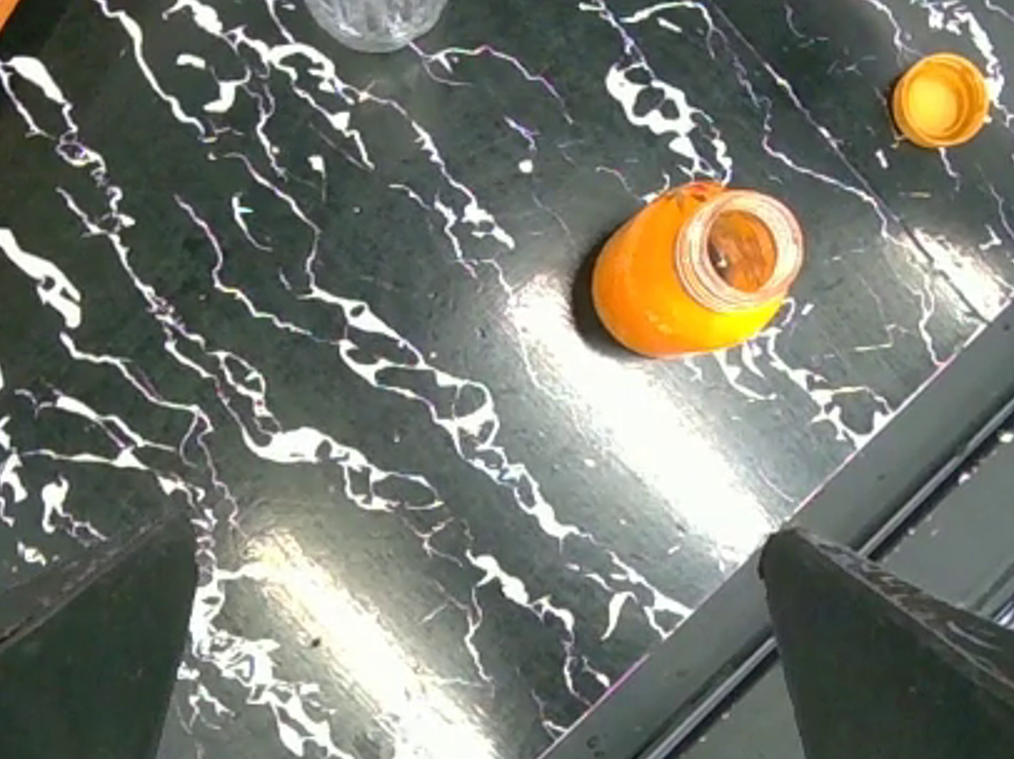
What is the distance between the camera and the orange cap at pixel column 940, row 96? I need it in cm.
44.3 cm.

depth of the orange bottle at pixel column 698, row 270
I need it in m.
0.324 m.

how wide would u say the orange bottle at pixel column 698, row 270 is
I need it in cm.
6.0 cm.

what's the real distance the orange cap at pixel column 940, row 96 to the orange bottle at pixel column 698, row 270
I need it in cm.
20.6 cm.

